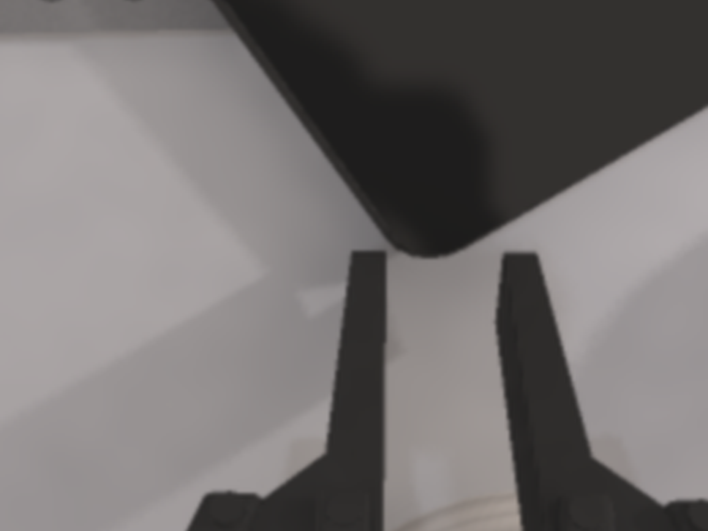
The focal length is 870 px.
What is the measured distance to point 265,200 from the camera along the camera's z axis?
0.157 m

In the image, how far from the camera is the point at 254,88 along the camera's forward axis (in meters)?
0.144

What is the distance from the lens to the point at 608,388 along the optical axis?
0.643ft

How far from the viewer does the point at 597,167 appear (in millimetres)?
150

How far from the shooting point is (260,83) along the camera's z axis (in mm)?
144
